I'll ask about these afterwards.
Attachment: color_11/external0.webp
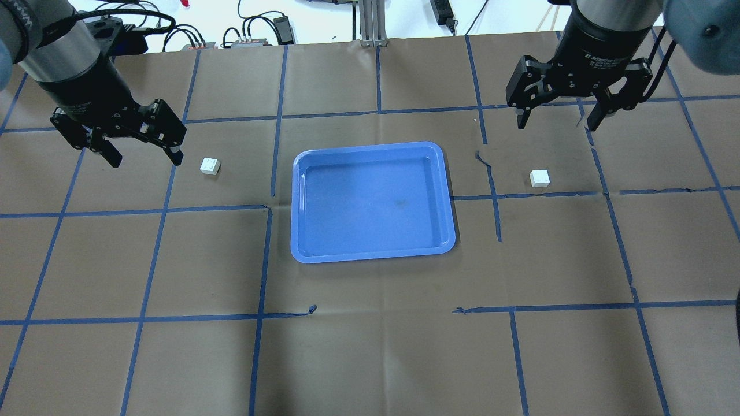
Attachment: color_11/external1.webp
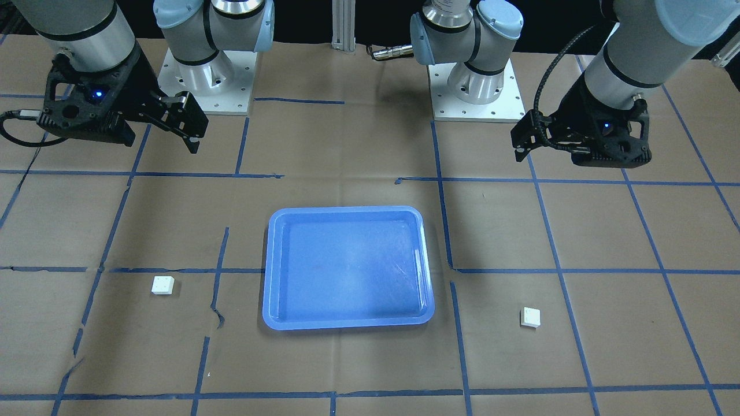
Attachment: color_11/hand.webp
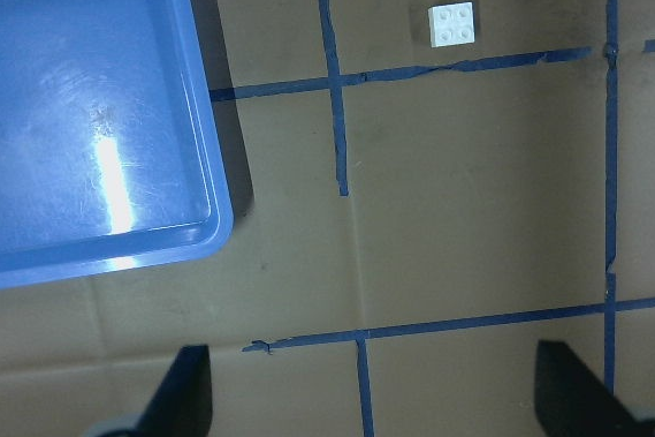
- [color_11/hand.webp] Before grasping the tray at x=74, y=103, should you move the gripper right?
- no
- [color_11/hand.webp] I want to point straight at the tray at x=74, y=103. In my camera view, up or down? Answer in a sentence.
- In the wrist camera frame, the gripper points at the tray at x=74, y=103 by going up.
